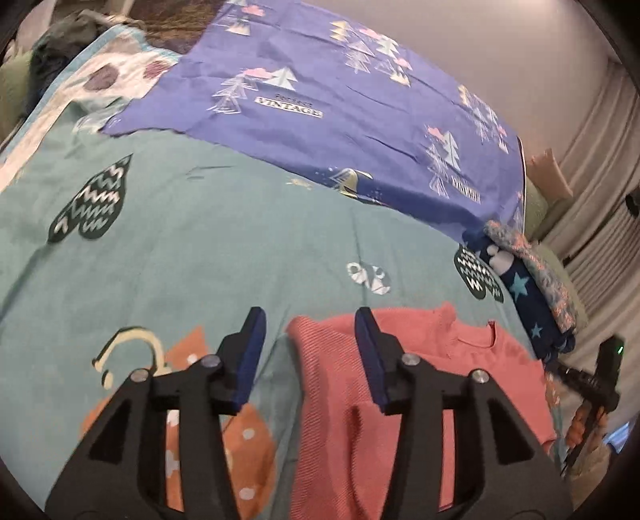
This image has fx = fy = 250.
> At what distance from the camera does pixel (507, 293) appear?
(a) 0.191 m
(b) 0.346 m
b
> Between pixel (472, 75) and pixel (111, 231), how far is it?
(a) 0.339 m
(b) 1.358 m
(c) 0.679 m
b
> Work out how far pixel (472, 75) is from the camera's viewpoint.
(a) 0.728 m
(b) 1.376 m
a
